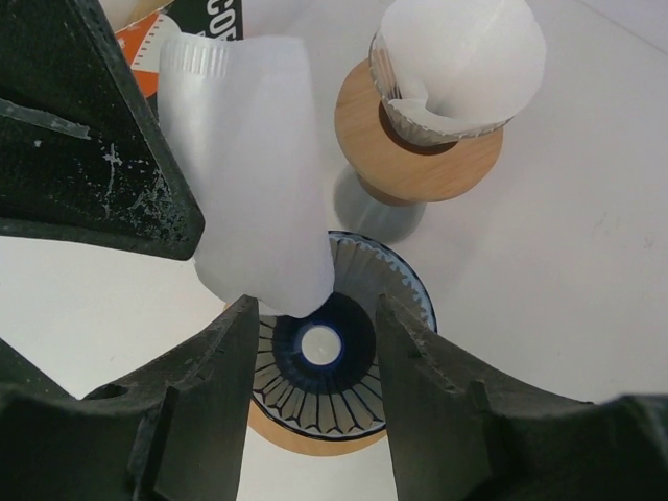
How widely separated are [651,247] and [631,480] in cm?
54.0

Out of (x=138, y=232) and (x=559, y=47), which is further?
(x=559, y=47)

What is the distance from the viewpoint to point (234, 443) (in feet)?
0.34

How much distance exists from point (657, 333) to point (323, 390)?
38.0 centimetres

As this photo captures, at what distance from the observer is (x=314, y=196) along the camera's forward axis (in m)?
0.14

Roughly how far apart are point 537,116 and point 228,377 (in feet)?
1.69

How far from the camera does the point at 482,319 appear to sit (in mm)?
424

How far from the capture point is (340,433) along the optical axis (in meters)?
0.20

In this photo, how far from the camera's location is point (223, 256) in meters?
0.13

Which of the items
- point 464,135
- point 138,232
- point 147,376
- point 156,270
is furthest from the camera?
point 156,270

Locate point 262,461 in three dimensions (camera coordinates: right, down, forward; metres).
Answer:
(-0.058, 0.171, 0.361)

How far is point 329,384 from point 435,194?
0.14 metres

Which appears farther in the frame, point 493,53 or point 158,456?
point 493,53

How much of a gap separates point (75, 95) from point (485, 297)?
0.40 metres

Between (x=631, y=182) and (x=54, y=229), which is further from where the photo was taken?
(x=631, y=182)

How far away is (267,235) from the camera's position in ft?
0.43

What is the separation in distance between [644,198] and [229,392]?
0.54 meters

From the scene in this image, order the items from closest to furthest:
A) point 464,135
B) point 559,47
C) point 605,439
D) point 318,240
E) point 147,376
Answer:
point 605,439
point 147,376
point 318,240
point 464,135
point 559,47

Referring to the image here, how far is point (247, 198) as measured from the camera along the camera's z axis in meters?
0.12

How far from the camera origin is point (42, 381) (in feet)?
1.17

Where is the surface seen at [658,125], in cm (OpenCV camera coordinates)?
(37.8, -14.5, 52.9)

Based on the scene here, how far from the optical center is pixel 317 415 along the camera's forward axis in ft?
0.71

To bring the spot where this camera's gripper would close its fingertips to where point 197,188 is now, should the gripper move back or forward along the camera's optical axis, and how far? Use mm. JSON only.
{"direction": "back", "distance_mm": 33}

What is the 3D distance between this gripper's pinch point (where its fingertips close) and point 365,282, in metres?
0.09

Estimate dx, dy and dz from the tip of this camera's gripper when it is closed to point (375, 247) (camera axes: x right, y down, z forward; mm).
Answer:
(25, -18, 71)

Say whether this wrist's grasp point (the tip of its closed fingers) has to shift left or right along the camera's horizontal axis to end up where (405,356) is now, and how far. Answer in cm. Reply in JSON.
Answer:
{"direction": "right", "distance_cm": 2.1}

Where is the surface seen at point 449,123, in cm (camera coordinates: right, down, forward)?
(6.2, -6.9, 24.5)
